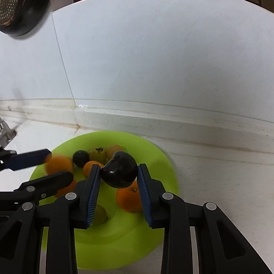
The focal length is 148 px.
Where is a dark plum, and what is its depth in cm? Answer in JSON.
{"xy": [119, 172], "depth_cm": 10.9}
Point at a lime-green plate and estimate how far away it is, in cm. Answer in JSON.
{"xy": [167, 179], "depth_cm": 17.4}
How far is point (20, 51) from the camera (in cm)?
25.1
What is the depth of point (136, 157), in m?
0.22
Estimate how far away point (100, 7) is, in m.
0.16
